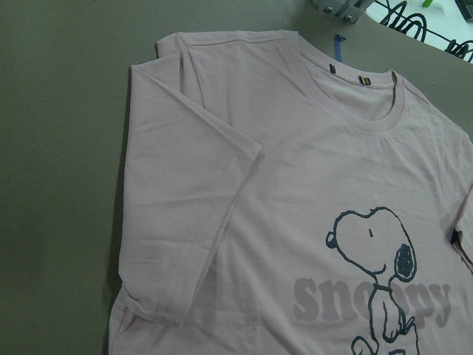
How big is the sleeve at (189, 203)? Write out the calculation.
Real size ≈ 18.3 cm
Edges: (181, 323), (196, 103)
Size in the image = sqrt((196 - 181)^2 + (323 - 103)^2) = 221 px
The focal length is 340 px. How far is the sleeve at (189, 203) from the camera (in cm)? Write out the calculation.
Distance from the camera = focal length * real size / size in the image = 340 * 18.3 / 221 = 28.2 cm
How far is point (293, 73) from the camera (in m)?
0.38
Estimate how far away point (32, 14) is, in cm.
26.8
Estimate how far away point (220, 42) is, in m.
0.34
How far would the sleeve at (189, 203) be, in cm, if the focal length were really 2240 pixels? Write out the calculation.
Distance from the camera = focal length * real size / size in the image = 2240 * 18.3 / 221 = 185.5 cm
